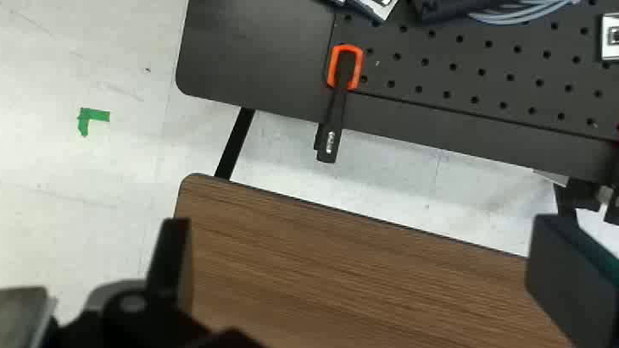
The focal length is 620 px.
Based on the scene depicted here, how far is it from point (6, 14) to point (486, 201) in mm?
1163

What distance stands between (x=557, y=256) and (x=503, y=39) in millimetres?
441

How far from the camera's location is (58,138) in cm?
143.5

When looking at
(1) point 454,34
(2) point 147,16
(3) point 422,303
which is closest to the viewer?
(1) point 454,34

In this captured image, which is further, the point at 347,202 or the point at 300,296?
the point at 347,202

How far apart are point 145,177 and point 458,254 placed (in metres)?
0.94

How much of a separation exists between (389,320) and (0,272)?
3.858 ft

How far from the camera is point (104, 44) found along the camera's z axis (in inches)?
54.88

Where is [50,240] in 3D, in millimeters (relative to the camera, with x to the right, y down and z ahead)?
(-635, 162, 1479)

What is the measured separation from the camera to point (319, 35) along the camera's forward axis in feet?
1.92

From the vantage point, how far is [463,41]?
561mm

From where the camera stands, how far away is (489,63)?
1.840ft

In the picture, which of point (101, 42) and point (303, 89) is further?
point (101, 42)

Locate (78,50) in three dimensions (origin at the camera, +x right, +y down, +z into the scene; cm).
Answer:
(-53.4, -28.7, 139.9)

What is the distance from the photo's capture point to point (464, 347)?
2.301ft

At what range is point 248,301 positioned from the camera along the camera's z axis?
0.71 m

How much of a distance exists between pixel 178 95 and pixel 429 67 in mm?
938

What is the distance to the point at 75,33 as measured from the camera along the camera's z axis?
1.39m

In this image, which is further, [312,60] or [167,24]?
[167,24]

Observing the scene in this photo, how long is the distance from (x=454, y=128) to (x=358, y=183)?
2.687 feet

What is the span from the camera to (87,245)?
147.8 cm

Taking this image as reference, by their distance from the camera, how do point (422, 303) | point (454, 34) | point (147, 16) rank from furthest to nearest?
point (147, 16) → point (422, 303) → point (454, 34)

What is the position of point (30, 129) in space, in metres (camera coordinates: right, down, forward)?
(-0.663, -0.107, 1.433)
